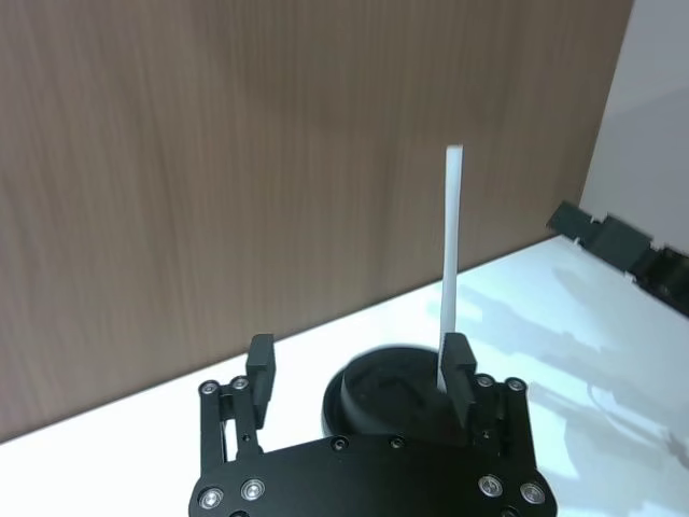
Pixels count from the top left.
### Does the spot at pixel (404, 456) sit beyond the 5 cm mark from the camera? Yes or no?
yes

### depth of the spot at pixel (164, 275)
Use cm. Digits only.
30.2

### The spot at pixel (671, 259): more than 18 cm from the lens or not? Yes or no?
yes

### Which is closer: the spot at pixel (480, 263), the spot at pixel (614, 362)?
spot at pixel (614, 362)

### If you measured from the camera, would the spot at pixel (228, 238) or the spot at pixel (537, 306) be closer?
spot at pixel (228, 238)

